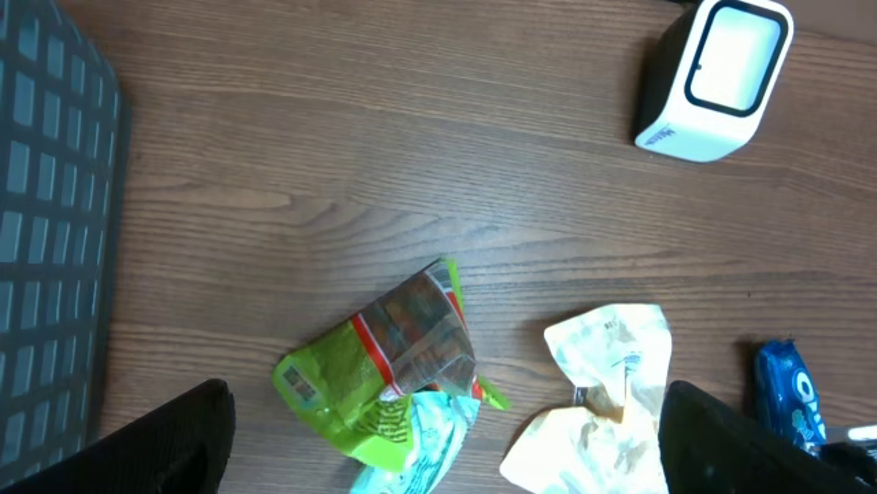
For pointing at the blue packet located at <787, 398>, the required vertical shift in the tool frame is down.
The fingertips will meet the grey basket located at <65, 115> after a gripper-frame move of 23.3 cm left, 2.6 cm up and 21.1 cm forward.
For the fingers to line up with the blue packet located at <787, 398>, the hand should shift 31.2 cm right.
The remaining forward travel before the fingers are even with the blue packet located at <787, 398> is 22.7 cm.
